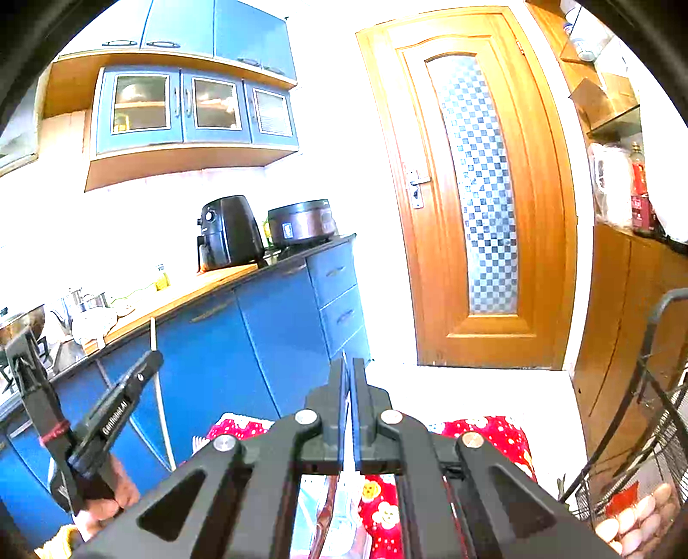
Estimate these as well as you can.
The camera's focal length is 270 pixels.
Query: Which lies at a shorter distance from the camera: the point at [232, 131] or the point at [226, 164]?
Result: The point at [232, 131].
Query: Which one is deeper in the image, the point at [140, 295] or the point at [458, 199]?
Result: The point at [458, 199].
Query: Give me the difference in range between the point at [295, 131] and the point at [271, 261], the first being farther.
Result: 33.4 centimetres.
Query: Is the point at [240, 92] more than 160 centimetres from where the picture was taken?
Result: No.
